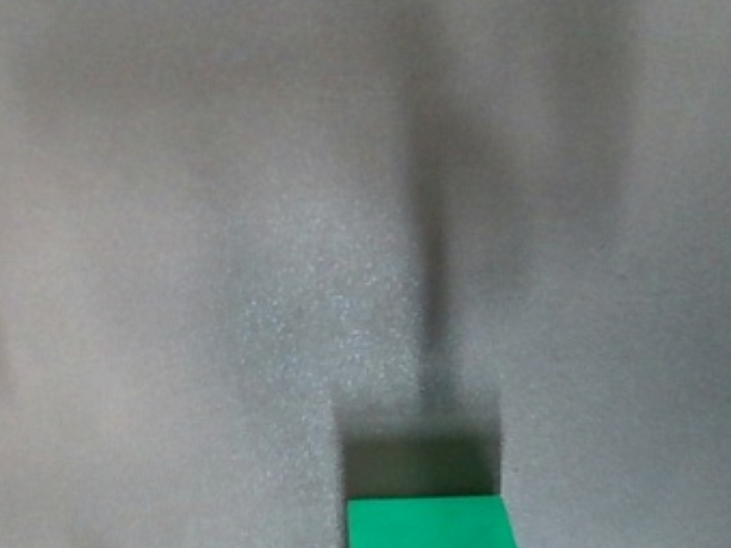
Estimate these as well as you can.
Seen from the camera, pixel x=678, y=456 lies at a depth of 19.0 centimetres.
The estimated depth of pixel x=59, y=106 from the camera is 14.7 centimetres.
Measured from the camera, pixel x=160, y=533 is 18.9 centimetres away.
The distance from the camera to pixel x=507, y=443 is 18.5 centimetres.
